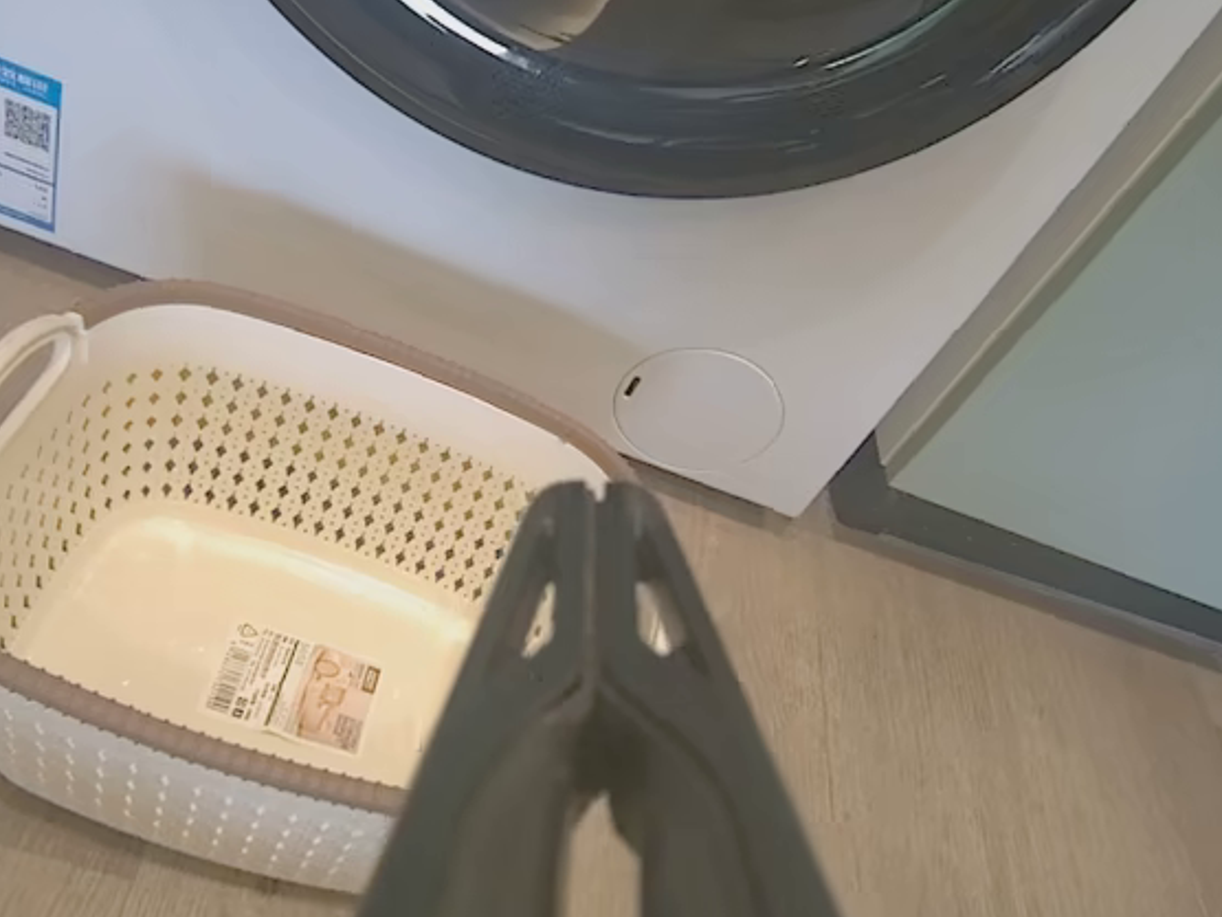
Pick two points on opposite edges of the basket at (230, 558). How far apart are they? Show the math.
True span ≈ 25.6 cm
Edges: (108, 826), (337, 324)
Span in the image = √((337 − 108)² + (826 − 324)²) = 552 px
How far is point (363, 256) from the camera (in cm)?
67.8
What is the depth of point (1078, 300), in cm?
65.4
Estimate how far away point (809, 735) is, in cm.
70.1
